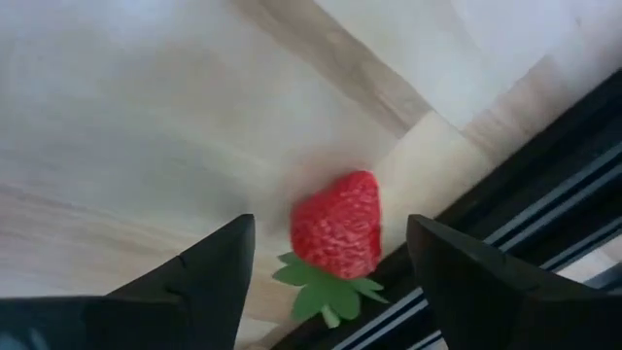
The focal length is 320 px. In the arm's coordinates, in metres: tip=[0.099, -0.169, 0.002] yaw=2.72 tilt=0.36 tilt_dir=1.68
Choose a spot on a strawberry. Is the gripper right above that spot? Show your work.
Strawberry: pixel (335, 217)
Where the gripper would land: (340, 228)
Offset right in the picture ≈ -0.004 m
Offset up in the picture ≈ 0.014 m
Picture right, in the arm's axes = (cos(yaw), sin(yaw)) = (cos(2.72), sin(2.72)) = (-0.912, 0.409)
Picture up, in the arm's axes = (-sin(yaw), cos(yaw)) = (-0.409, -0.912)
Move = offset right * picture right + offset up * picture up = -0.004 * (-0.912, 0.409) + 0.014 * (-0.409, -0.912) = (-0.002, -0.014) m
Goal = tip + move = (0.099, -0.169) + (-0.002, -0.014) = (0.097, -0.183) m
Length of the move = sqrt((-0.002)^2 + (-0.014)^2) = 0.014 m
Lined up (within 0.02 m)? 0.014 < 0.02, so yes
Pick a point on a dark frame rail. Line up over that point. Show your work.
Dark frame rail: pixel (540, 209)
Where the gripper would land: (340, 228)
Offset right in the picture ≈ 0.079 m
Offset up in the picture ≈ -0.003 m
Picture right, in the arm's axes = (cos(yaw), sin(yaw)) = (cos(2.72), sin(2.72)) = (-0.912, 0.409)
Picture up, in the arm's axes = (-sin(yaw), cos(yaw)) = (-0.409, -0.912)
Move = offset right * picture right + offset up * picture up = 0.079 * (-0.912, 0.409) + (-0.003) * (-0.409, -0.912) = (-0.071, 0.035) m
Goal = tip + move = (0.099, -0.169) + (-0.071, 0.035) = (0.028, -0.134) m
Length of the move = sqrt((-0.071)^2 + 0.035^2) = 0.079 m
Already lined up (within 0.02 m)? 0.079 >= 0.02, so no
